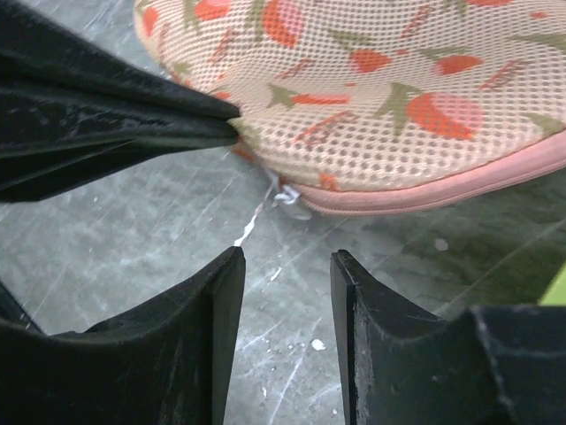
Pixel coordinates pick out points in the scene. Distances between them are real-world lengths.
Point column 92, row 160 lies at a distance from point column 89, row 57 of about 1.8 inches.
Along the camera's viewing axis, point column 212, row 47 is 7.9 inches out.
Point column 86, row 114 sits 3.8 inches from the camera.
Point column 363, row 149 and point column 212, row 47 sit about 4.9 inches from each other.
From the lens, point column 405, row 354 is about 1.8 inches away.
